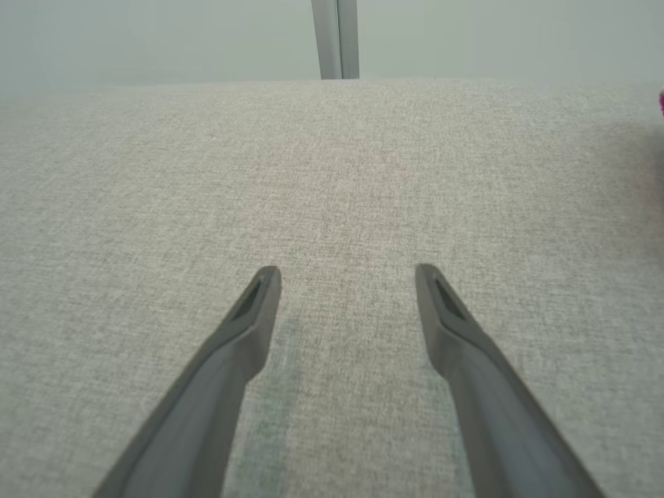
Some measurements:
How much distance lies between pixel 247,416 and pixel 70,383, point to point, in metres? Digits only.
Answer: 0.061
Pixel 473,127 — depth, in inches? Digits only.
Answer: 7.7
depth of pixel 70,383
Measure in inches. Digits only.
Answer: 4.2
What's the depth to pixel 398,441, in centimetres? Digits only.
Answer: 9.0
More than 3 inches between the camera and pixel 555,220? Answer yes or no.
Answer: yes
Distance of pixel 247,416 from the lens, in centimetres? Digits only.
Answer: 9.7
